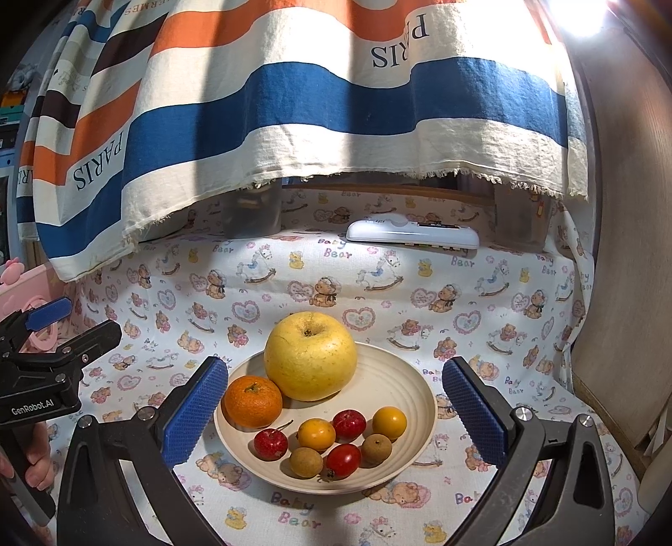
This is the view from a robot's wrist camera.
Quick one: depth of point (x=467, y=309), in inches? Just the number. 10.7
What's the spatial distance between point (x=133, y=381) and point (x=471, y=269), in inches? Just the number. 16.4
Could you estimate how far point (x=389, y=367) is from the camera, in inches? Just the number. 10.6
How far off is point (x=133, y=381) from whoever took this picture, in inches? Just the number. 8.9
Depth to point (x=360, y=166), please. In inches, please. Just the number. 10.8
